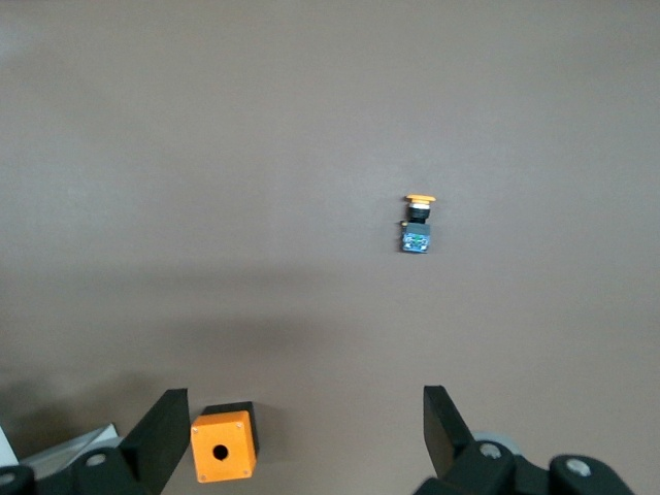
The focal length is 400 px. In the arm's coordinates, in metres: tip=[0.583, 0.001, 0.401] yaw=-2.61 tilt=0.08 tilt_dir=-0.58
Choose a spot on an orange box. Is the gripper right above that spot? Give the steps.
Orange box: pixel (223, 433)
Going straight down, the gripper lands at: (333, 279)
Offset right in the image ~ -0.146 m
Offset up in the image ~ -0.197 m
Image right, in the arm's axes = (cos(yaw), sin(yaw)) = (cos(-2.61), sin(-2.61)) = (-0.862, -0.507)
Image up, in the arm's axes = (-sin(yaw), cos(yaw)) = (0.507, -0.862)
Move = offset right * image right + offset up * image up = -0.146 * (-0.862, -0.507) + (-0.197) * (0.507, -0.862) = (0.026, 0.244) m
New position = tip + move = (0.583, 0.001) + (0.026, 0.244) = (0.609, 0.245) m
Length of the move = sqrt(0.026**2 + 0.244**2) = 0.245 m
Lined up (within 0.02 m)? 0.245 >= 0.02, so no
